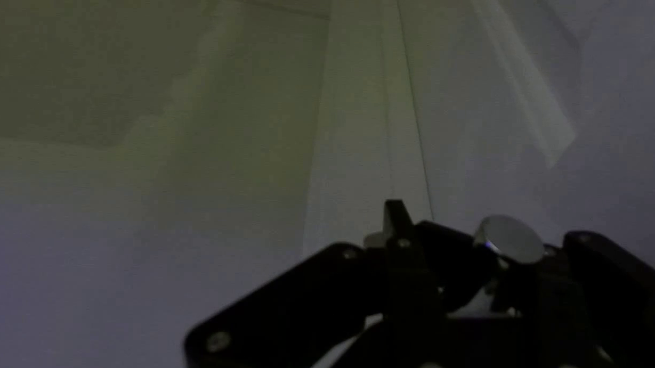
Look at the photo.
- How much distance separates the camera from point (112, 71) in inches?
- 23 inches
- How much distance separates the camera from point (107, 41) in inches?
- 25 inches
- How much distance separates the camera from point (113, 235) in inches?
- 16 inches
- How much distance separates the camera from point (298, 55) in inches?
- 28 inches
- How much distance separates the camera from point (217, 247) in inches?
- 16 inches
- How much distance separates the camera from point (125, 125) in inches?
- 20 inches
